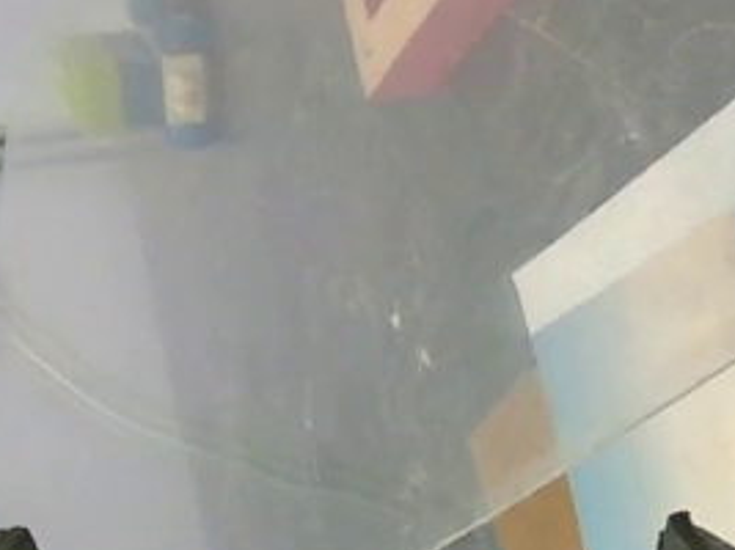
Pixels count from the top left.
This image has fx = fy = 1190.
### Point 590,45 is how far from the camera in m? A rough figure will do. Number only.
0.25

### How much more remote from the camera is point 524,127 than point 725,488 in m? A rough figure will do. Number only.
0.07

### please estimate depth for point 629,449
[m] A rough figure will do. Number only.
0.25

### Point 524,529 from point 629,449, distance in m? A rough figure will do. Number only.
0.07

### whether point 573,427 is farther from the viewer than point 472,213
no

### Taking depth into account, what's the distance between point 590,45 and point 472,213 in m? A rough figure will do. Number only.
0.08

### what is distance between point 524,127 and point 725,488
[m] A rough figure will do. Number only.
0.11

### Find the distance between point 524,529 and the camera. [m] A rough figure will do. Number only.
0.30

